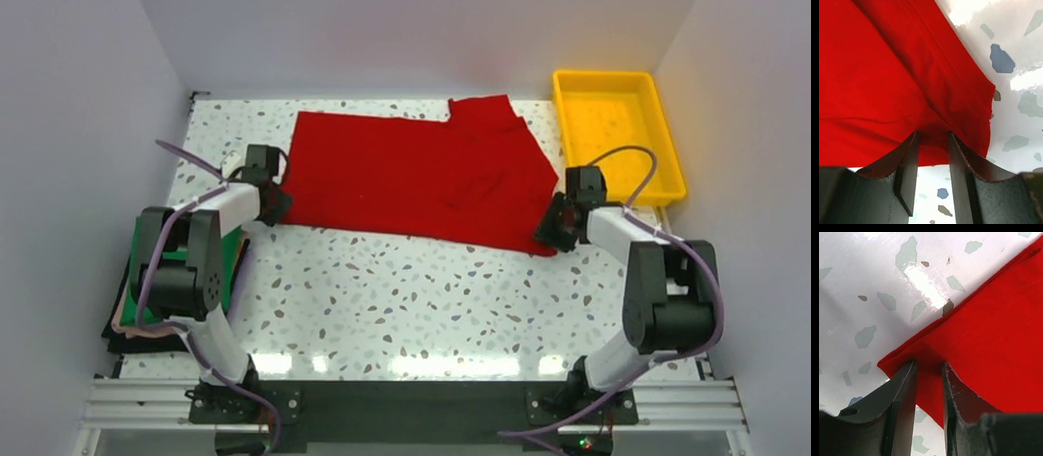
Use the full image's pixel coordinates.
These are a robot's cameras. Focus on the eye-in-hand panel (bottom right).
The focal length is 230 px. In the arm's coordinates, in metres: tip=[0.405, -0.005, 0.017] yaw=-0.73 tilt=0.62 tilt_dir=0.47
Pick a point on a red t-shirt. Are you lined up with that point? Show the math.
Red t-shirt: at (1031, 322)
Where the gripper would land, going straight down: (926, 362)
Gap right in the image ≈ 0.078 m
Gap up in the image ≈ 0.024 m
Image right, in the arm's axes = (cos(yaw), sin(yaw)) = (cos(-0.73), sin(-0.73)) = (0.745, -0.667)
Image up, in the arm's axes = (-sin(yaw), cos(yaw)) = (0.667, 0.745)
Move = gap right · image right + gap up · image up = 0.078 · (0.745, -0.667) + 0.024 · (0.667, 0.745) = (0.074, -0.034) m
New position = tip + move = (0.405, -0.005) + (0.074, -0.034) = (0.479, -0.039) m
Length of the move = √(0.074² + (-0.034)²) = 0.081 m
Lined up (within 0.02 m)? 0.081 ≥ 0.02, so no
